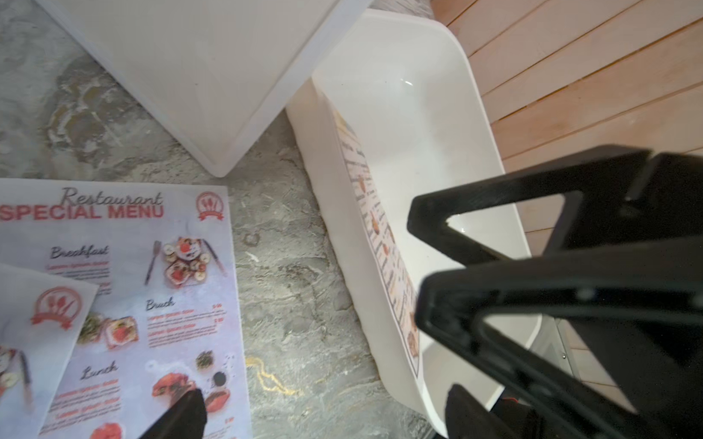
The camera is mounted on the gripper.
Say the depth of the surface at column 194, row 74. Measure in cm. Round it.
I'd say 17 centimeters.
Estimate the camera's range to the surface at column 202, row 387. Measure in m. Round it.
Looks like 0.19 meters.
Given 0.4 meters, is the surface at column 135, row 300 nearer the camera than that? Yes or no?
yes
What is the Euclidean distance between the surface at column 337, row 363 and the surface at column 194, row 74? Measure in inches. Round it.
Roughly 9 inches.
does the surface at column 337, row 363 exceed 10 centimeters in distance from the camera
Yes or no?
yes
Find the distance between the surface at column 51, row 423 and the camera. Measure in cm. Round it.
Estimated at 14 centimeters.
